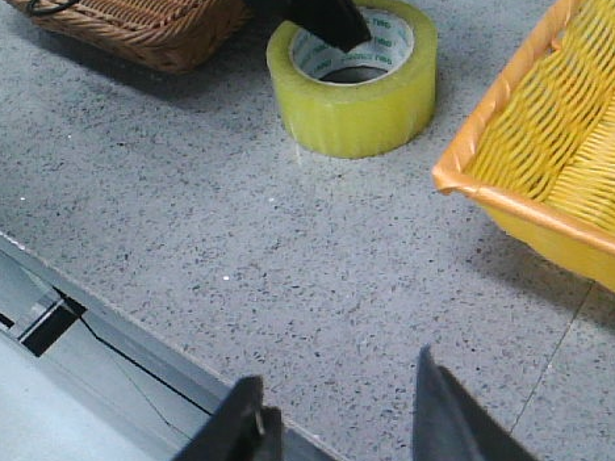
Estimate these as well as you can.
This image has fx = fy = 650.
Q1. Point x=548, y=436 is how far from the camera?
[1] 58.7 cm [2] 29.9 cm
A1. 2

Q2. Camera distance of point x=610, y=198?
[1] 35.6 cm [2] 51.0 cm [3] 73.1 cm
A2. 1

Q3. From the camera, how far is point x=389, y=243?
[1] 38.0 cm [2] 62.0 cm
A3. 1

